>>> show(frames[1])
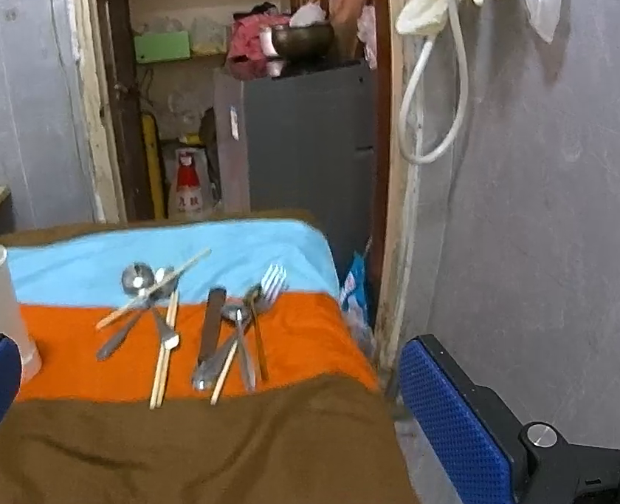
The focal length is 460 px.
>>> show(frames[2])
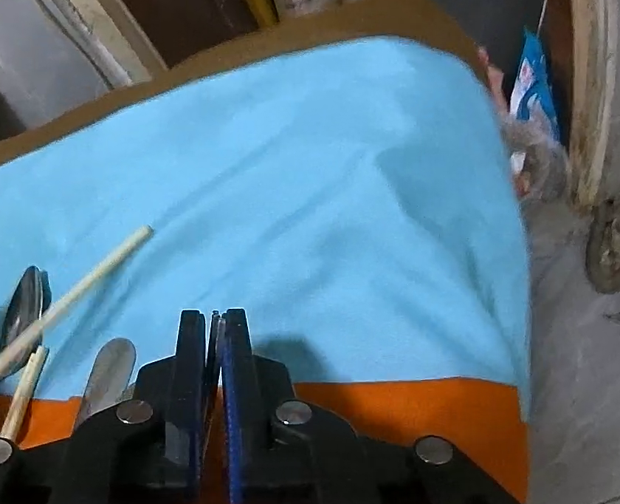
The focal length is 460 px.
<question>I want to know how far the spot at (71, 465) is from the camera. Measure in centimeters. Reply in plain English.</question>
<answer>The depth is 6.1 cm.</answer>
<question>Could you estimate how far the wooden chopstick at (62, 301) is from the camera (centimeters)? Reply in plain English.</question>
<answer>Roughly 18.0 cm.</answer>
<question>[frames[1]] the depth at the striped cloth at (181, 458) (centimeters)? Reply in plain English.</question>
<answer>31.5 cm or so.</answer>
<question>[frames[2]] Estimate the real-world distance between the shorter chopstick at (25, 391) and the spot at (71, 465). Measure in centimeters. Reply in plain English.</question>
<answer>~13.8 cm</answer>
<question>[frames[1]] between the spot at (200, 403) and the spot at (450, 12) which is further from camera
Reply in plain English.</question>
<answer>My answer is the spot at (450, 12).</answer>
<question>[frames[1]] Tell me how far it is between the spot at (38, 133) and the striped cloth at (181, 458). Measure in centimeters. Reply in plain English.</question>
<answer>81.3 cm or so.</answer>
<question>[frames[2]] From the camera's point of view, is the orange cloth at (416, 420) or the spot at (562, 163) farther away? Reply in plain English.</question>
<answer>The farther one is the spot at (562, 163).</answer>
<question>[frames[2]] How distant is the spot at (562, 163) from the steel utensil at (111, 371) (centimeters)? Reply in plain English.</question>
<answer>Estimated: 94.5 cm.</answer>
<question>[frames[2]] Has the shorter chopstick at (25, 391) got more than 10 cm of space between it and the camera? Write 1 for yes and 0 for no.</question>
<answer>1</answer>
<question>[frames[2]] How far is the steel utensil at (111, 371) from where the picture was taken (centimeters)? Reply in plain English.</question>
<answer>It's about 16.0 cm away.</answer>
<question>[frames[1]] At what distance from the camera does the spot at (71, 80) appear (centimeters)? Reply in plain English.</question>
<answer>Approximately 79.7 cm.</answer>
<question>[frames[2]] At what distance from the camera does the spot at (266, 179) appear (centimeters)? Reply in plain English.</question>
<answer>I'd say 17.5 cm.</answer>
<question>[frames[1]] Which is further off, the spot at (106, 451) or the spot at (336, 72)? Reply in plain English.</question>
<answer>Looks like the spot at (336, 72).</answer>
